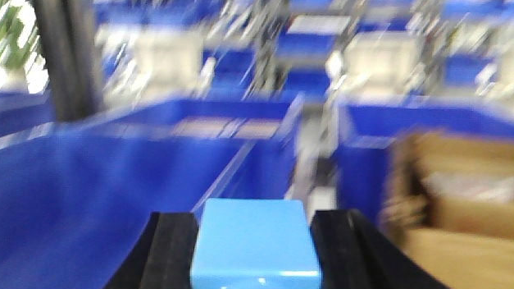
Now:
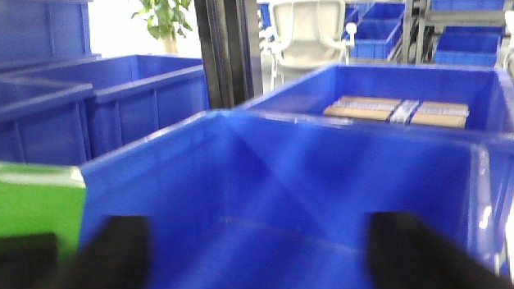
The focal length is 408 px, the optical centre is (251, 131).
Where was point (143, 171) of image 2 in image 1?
out of view
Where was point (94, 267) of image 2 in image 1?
on the gripper
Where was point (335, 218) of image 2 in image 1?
hidden
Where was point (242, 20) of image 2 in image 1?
[86, 57]
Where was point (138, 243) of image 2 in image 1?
on the gripper
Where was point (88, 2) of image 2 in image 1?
out of view
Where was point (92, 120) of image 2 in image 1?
out of view
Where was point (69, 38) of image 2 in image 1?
out of view
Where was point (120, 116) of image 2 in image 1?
out of view
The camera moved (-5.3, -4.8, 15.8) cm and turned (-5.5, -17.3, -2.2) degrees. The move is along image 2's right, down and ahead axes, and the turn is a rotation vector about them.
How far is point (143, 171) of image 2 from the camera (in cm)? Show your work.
Match in image 1: out of view, so can't triangulate
Estimated depth ≈ 41.5 cm
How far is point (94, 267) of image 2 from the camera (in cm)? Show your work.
Match in image 1: it moves with the camera, so can't triangulate
Estimated depth ≈ 8.9 cm
